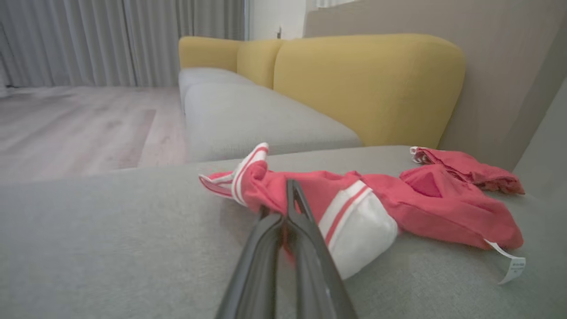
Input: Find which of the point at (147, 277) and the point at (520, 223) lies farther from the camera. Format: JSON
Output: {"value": "point at (520, 223)"}
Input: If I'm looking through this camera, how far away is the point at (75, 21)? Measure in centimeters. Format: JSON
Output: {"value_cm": 244.5}
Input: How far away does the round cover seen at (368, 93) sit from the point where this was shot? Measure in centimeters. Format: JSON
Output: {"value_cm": null}
